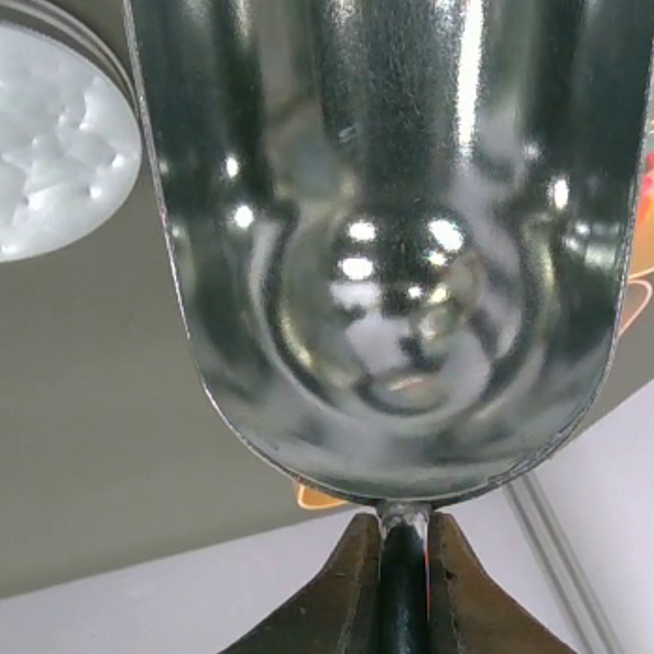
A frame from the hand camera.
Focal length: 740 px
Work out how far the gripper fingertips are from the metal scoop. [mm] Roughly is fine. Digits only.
79

